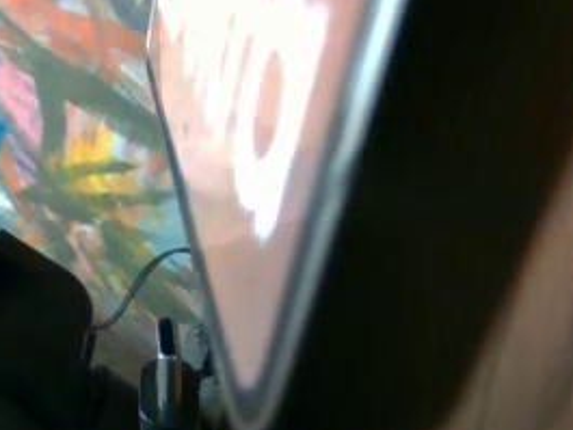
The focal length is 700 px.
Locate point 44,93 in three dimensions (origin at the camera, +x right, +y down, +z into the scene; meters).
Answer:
(-0.384, -0.194, 1.078)

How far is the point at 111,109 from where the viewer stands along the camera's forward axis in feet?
3.512

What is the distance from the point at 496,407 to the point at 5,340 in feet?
0.647

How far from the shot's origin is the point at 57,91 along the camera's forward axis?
1067 millimetres

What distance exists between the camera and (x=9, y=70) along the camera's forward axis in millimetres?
1056

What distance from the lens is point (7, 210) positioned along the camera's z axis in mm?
1397

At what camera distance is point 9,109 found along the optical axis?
1129 millimetres

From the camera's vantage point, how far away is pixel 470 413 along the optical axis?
275mm

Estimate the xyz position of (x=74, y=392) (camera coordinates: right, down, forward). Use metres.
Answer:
(-0.097, 0.081, 0.306)

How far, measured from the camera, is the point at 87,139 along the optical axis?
1.141 meters

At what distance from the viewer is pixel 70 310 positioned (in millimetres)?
315

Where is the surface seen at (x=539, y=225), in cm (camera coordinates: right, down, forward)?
(10.0, 0.5, 30.9)

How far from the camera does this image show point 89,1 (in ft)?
2.998
